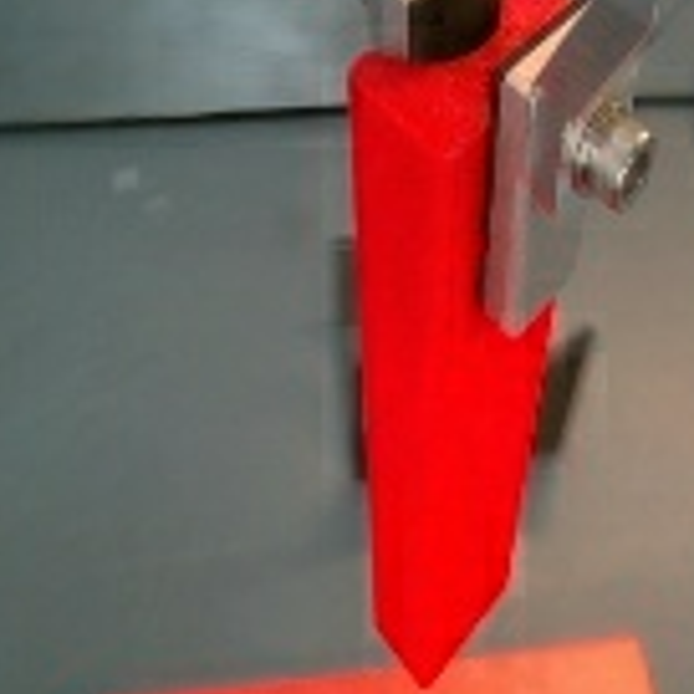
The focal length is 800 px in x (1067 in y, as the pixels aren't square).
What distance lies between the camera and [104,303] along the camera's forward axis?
1.608ft

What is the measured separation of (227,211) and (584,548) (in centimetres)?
27.6

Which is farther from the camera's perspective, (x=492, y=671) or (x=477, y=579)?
(x=492, y=671)

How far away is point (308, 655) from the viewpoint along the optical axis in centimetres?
38.3

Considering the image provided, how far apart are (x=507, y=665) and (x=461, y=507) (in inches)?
6.63

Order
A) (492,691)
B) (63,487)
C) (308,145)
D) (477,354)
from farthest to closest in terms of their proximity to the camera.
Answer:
(308,145), (63,487), (492,691), (477,354)

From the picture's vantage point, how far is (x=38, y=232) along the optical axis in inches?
20.41

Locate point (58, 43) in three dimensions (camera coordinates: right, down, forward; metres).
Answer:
(-0.189, -0.150, 0.555)

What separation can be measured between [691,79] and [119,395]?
0.449 metres

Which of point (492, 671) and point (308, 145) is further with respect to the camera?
point (308, 145)

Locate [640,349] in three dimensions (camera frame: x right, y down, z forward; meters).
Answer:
(0.181, 0.001, 0.479)

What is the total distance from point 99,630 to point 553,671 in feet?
0.702

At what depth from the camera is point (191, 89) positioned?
1.876 feet

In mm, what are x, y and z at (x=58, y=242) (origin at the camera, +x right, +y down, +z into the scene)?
(-176, -48, 514)

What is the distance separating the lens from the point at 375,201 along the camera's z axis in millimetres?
132

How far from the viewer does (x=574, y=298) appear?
49.9cm

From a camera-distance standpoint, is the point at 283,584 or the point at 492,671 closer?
the point at 492,671

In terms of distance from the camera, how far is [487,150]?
0.123m

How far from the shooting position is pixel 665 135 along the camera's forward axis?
580mm

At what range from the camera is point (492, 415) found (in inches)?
6.70

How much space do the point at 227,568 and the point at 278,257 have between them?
16.5 cm

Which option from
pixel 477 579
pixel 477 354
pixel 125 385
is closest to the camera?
pixel 477 354

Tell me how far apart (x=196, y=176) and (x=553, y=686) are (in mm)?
346
